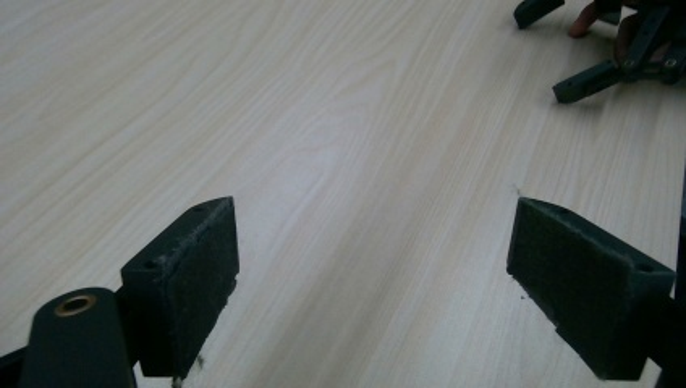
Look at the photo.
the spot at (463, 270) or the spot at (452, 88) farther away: the spot at (452, 88)
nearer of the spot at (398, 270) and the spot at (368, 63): the spot at (398, 270)
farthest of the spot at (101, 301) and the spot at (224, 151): the spot at (224, 151)
